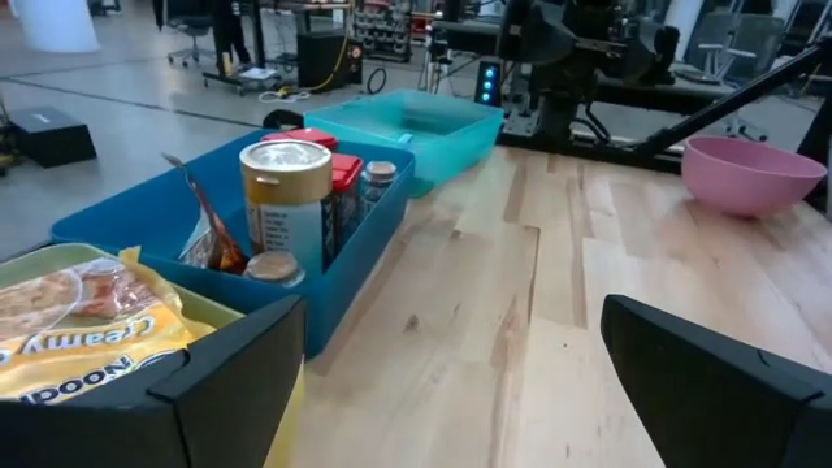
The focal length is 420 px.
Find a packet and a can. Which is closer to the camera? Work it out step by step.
Packet: pixel (94, 323), depth: about 17.6 cm
Can: pixel (284, 164), depth: about 26.7 cm
Depths: 17.6 < 26.7
Answer: packet
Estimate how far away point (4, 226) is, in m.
2.05
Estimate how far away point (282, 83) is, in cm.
479.8
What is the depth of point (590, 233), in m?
0.46
